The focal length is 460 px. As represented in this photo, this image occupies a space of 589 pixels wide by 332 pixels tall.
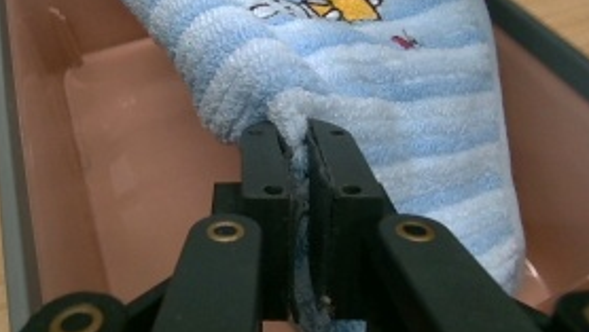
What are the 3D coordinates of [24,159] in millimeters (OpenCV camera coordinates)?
(-84, -2, 134)

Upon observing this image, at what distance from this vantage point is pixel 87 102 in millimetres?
250

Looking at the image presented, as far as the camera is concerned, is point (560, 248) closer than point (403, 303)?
No

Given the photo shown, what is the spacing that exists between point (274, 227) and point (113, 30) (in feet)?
0.781

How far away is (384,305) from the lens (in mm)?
75

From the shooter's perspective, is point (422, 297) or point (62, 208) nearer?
point (422, 297)

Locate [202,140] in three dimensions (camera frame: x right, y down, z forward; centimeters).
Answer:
(-4.9, -1.4, 24.1)

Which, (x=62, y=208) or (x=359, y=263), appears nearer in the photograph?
(x=359, y=263)

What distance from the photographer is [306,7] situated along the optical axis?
163 millimetres

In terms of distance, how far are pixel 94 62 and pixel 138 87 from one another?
0.038m

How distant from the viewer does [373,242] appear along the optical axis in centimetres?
7.5

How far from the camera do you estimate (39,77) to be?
0.195 metres

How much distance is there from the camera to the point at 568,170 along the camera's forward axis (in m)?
0.185

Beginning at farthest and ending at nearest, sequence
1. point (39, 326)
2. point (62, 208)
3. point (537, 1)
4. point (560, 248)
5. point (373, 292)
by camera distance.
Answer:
point (537, 1) → point (560, 248) → point (62, 208) → point (373, 292) → point (39, 326)

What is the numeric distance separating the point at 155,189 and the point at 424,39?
0.456ft

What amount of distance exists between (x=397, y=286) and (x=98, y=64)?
25.6 centimetres

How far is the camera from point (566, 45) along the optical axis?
17.5cm

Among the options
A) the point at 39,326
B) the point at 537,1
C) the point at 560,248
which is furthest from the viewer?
the point at 537,1

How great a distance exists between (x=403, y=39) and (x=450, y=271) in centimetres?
11.6

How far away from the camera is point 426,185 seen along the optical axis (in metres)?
0.139

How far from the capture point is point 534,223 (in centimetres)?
20.8

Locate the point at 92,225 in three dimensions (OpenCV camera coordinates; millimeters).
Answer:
(-92, 27, 203)

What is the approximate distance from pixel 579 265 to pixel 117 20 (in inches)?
10.38
